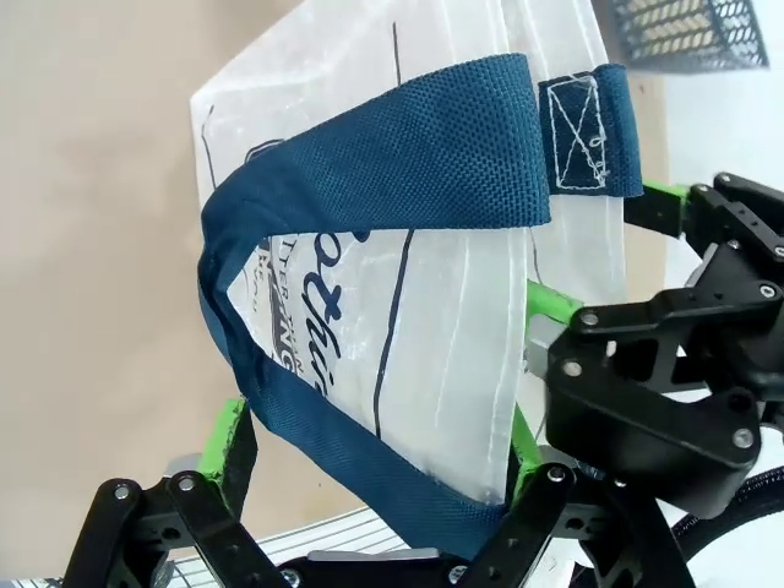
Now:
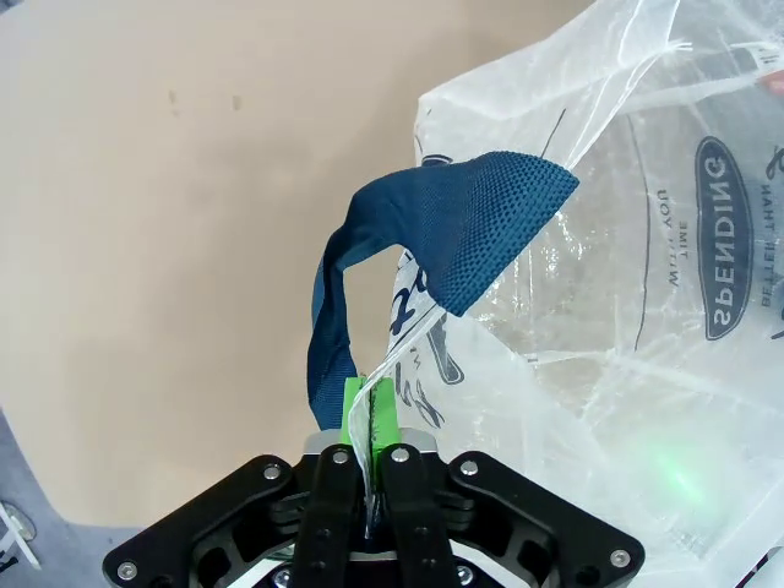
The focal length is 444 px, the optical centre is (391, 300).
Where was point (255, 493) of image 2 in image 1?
on the gripper
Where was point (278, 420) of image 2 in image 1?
[54, 483]
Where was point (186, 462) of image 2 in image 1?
out of view
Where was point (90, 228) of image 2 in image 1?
out of view
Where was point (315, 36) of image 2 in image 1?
[63, 85]
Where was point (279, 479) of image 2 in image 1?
on the gripper
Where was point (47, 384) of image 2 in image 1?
out of view
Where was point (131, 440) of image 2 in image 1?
out of view
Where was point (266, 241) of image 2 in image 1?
[17, 308]
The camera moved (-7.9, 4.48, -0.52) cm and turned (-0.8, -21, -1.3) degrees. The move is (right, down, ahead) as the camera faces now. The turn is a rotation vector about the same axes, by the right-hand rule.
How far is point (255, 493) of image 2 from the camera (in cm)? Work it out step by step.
Match in image 1: it moves with the camera, so can't triangulate
Estimated depth: about 9.4 cm
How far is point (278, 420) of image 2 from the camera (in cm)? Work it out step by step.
Match in image 1: (54, 483)
Lens distortion: too large to triangulate
Estimated depth: about 39.6 cm
